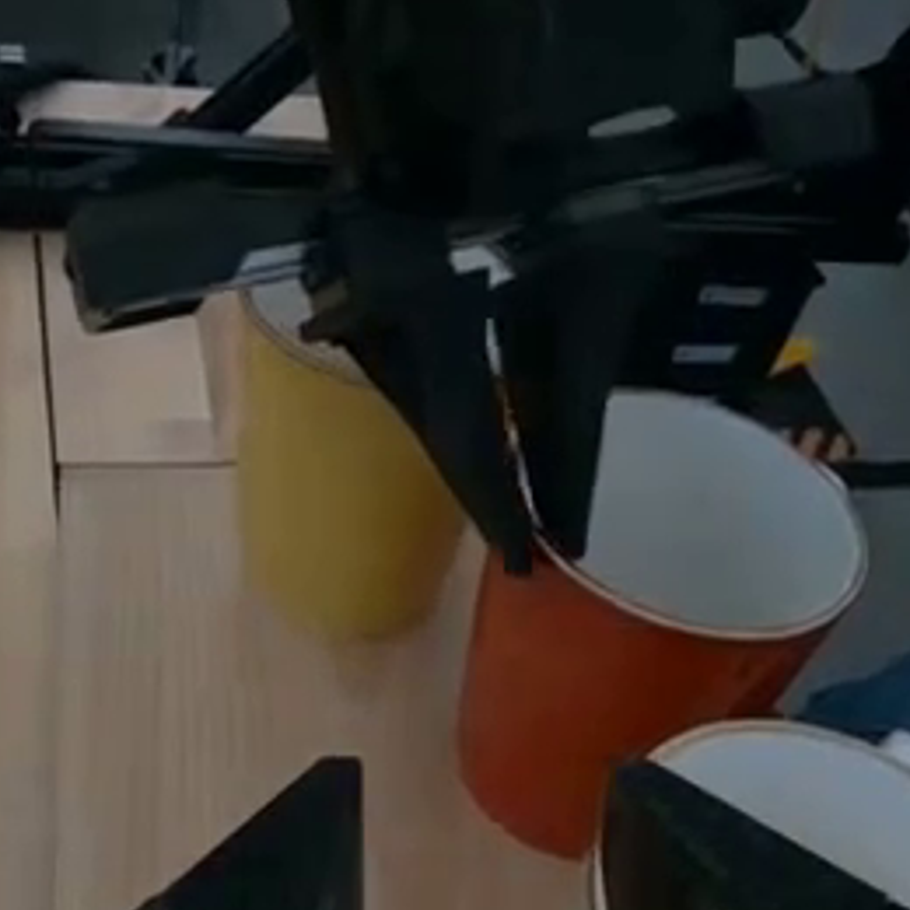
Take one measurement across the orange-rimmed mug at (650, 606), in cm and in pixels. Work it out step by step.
Actual size ≈ 14.2 cm
Edges: (491, 817), (779, 438)
Apparent size = √((779 - 491)² + (817 - 438)²) = 476 px
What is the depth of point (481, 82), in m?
0.227
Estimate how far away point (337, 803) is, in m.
0.095
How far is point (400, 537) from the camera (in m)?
0.363
